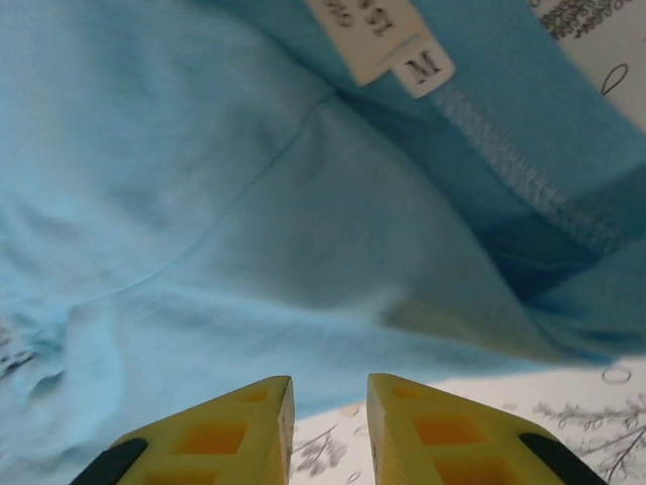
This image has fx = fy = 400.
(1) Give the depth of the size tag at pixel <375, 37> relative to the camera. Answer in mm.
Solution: 84 millimetres.
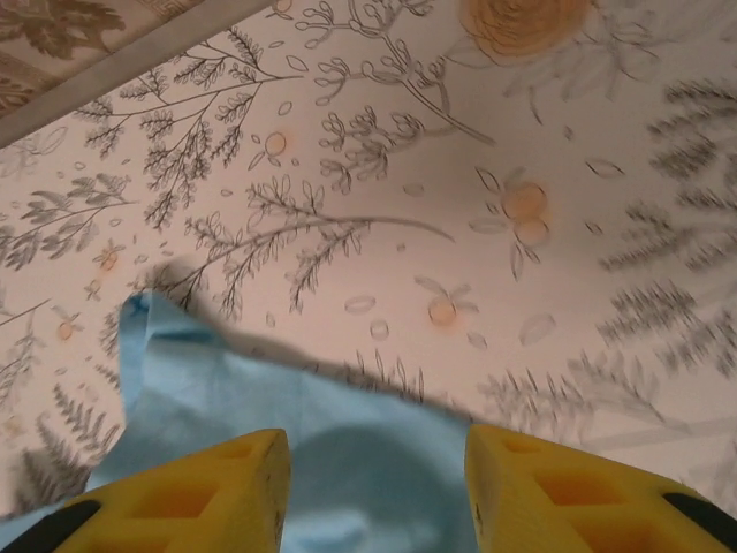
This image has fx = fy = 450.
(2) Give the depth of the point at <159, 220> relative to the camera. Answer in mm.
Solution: 190 millimetres.
